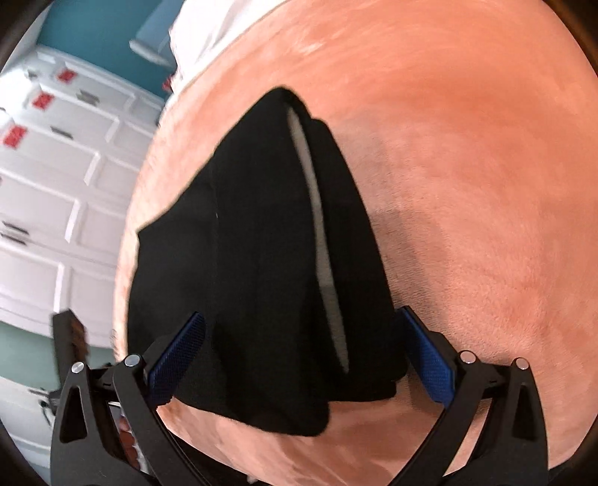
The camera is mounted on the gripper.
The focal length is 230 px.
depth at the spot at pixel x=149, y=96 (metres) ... 1.465
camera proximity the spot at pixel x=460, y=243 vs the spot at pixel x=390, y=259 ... spot at pixel x=460, y=243
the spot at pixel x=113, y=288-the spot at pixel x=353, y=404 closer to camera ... spot at pixel x=353, y=404
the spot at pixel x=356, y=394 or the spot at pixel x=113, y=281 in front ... spot at pixel x=356, y=394
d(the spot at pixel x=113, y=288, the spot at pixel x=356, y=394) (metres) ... 1.397
